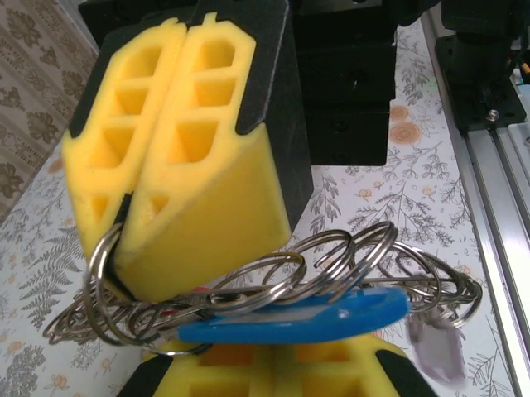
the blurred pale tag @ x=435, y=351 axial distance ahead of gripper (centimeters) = 12
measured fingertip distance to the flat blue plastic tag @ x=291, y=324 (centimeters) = 4
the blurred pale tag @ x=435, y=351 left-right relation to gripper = right
